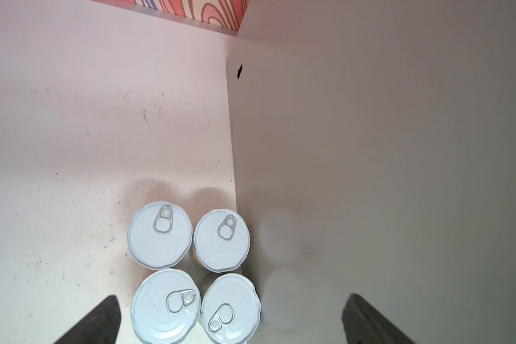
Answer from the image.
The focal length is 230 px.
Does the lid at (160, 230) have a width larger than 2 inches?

yes

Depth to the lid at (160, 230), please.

10.6 inches

